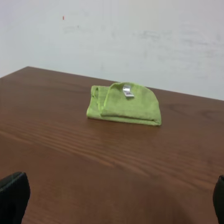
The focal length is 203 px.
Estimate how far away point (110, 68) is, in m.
0.685
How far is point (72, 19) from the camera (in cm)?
65.0
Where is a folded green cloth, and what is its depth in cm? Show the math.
Position in the image: (125, 104)
Opposite edges: (90, 98), (159, 106)
Size in pixels = sqrt((159 - 90)**2 + (106 - 98)**2) = 69 px
Physical size ~ 16.3 cm
Depth = focal length * physical size / size in pixels = 203 * 16.3 / 69 = 48.0 cm
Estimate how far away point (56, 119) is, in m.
0.455
